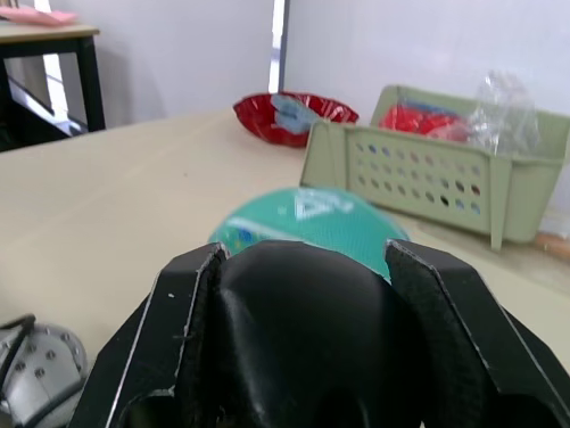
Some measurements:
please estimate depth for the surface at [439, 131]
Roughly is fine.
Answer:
23 inches.
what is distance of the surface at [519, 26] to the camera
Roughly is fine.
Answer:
28 inches.
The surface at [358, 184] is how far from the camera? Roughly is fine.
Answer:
24 inches.
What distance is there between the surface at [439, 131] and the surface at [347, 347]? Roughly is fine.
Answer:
22 inches.
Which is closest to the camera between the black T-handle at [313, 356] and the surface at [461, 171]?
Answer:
The black T-handle at [313, 356].
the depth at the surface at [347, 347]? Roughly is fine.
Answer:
3 inches.
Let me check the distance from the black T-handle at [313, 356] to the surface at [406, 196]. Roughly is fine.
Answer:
22 inches.
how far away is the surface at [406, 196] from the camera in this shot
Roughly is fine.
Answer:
23 inches.
